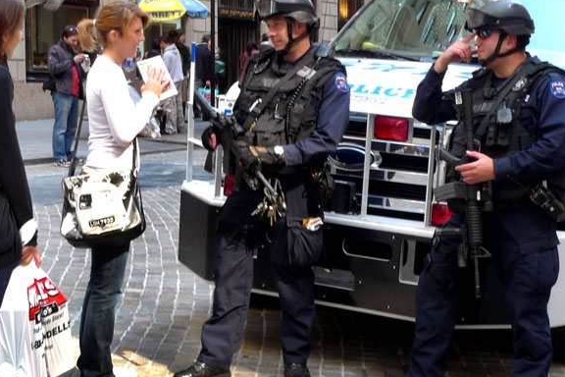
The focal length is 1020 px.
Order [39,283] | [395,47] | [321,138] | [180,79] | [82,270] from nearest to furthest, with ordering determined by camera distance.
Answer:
[39,283], [321,138], [395,47], [82,270], [180,79]

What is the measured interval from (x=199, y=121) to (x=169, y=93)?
19609 mm

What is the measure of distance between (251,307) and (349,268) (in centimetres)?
173

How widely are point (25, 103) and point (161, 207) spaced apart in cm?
1103

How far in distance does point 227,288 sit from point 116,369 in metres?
0.73

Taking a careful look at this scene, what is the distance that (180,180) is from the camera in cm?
1318

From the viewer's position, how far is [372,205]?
5.36 meters

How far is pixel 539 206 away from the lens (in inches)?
179

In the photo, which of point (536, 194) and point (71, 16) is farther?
point (71, 16)

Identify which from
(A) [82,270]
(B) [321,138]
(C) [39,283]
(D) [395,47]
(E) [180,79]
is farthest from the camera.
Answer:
(E) [180,79]

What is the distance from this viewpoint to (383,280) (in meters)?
5.18

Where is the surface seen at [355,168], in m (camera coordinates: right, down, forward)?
(0.39, -0.11, 5.42)

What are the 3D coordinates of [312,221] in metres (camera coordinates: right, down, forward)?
(0.15, 0.16, 5.00)

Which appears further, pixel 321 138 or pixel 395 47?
pixel 395 47

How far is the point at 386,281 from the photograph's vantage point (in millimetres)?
5179

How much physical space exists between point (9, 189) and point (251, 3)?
25.7 m

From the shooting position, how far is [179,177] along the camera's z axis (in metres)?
13.4

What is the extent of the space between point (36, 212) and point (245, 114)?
5.67 metres

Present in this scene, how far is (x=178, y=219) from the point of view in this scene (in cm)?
1007

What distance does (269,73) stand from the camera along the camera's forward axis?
5.11m

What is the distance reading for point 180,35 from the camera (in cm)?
2082

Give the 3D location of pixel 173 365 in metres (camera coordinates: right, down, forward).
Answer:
(-0.60, 0.96, 5.56)

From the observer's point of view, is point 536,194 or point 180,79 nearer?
point 536,194
